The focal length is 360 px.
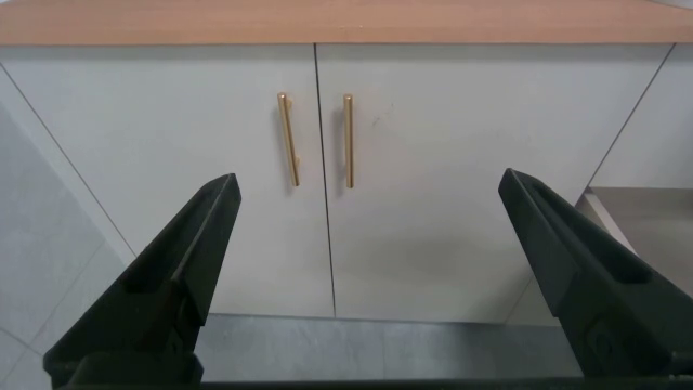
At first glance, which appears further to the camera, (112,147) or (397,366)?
(397,366)

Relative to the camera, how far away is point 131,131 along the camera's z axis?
45.2 centimetres

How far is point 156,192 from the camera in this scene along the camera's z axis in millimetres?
527

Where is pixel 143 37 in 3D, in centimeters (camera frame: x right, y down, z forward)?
(-21.1, -16.6, 36.3)

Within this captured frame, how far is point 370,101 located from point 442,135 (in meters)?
0.106

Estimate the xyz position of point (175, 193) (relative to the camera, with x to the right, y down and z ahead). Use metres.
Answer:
(-0.256, -0.007, 0.528)

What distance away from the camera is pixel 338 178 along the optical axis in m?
0.505

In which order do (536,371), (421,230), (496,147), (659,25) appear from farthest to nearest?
(536,371), (421,230), (496,147), (659,25)

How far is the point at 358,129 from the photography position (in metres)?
0.446

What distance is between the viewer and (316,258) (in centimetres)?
63.6

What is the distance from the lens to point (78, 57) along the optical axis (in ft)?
1.266

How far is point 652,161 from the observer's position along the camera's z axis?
491 mm

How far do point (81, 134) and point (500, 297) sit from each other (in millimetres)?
784

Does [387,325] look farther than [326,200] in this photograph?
Yes

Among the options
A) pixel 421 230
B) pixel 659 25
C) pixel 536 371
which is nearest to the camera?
pixel 659 25

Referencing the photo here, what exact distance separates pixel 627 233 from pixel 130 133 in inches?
30.75

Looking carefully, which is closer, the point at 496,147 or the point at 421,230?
the point at 496,147

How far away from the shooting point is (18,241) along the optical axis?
1.539ft

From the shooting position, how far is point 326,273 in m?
0.673

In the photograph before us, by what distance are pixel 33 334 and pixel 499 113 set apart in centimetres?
70.3

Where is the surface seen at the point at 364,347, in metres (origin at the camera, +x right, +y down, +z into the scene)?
(0.041, 0.357, 0.847)

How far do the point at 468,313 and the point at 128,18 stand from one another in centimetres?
79.3

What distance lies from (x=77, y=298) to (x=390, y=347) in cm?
63.8
